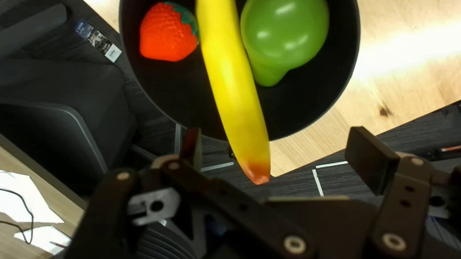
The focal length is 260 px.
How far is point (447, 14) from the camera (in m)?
0.21
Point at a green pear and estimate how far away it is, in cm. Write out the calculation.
Location: (284, 32)
Opposite edges: (243, 43), (323, 43)
Apparent size = 323 - 243 = 80 px
Real size ≈ 5.9 cm
Depth = focal length * real size / apparent size = 260 * 5.9 / 80 = 19.2 cm
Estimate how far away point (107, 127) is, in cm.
116.3
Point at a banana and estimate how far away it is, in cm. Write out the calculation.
Location: (230, 79)
Opposite edges: (213, 95), (255, 85)
Apparent size = sqrt((255 - 213)^2 + (95 - 85)^2) = 43 px
Real size ≈ 3.7 cm
Depth = focal length * real size / apparent size = 260 * 3.7 / 43 = 22.4 cm
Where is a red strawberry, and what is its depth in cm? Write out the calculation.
Location: (162, 36)
Opposite edges: (139, 31), (197, 32)
Apparent size = sqrt((197 - 139)^2 + (32 - 31)^2) = 58 px
Real size ≈ 4.3 cm
Depth = focal length * real size / apparent size = 260 * 4.3 / 58 = 19.3 cm
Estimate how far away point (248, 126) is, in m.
0.22
